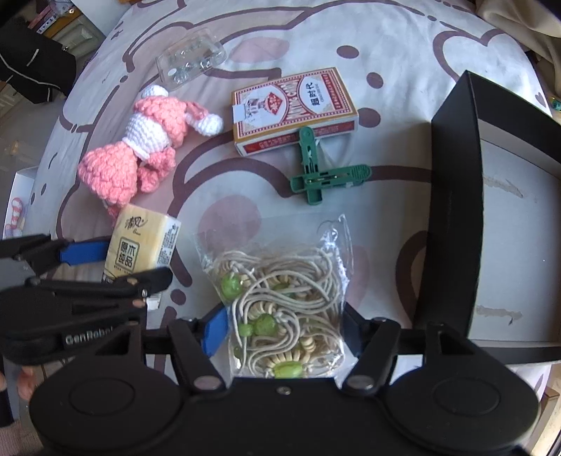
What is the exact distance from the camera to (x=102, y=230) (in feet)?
0.690

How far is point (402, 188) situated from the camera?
174 mm

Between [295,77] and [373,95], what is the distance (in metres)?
0.067

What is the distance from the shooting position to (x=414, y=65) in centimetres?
18.3

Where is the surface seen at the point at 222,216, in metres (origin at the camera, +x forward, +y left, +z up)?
(0.191, 0.047, 0.020)

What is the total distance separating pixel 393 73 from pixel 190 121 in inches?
7.13

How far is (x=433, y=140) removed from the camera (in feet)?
0.562

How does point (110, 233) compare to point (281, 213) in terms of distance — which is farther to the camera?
point (110, 233)

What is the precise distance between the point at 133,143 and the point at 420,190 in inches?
8.65

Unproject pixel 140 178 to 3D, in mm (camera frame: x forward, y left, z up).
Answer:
(185, 119, 53)

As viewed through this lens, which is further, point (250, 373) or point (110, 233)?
point (110, 233)

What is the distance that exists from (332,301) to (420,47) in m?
0.265

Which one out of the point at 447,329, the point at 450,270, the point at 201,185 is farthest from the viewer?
the point at 201,185

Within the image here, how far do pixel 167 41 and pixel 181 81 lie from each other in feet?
0.357

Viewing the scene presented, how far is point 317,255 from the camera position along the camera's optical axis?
4.99 inches

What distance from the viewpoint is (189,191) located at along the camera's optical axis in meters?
0.198

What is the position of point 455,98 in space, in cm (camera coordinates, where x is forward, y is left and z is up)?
(12.7, -11.4, 9.7)

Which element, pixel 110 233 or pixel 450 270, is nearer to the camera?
pixel 450 270

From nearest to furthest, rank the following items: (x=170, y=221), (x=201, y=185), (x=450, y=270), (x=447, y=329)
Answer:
(x=447, y=329), (x=450, y=270), (x=170, y=221), (x=201, y=185)

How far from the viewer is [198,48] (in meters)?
0.218

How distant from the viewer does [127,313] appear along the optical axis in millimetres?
112

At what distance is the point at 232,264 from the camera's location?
5.31 inches

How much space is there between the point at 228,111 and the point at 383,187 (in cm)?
14.3
